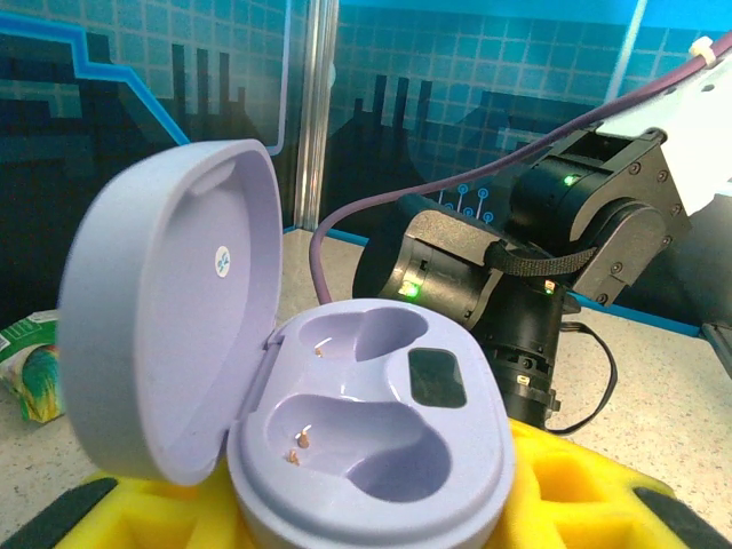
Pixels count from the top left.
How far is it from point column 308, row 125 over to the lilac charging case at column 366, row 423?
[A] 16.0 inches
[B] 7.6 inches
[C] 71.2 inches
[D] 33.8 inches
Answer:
[D]
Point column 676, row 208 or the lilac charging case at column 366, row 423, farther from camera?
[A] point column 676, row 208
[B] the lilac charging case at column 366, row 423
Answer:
[A]
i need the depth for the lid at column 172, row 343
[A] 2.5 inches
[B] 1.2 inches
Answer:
[A]
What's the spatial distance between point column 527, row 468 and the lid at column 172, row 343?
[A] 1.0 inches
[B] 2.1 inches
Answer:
[B]
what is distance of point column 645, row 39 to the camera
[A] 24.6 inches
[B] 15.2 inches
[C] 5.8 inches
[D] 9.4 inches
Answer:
[A]
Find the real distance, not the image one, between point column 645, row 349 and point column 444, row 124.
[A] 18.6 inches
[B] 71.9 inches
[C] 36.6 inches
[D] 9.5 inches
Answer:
[A]
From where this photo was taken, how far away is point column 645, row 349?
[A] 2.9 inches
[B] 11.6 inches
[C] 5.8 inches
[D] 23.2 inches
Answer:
[D]
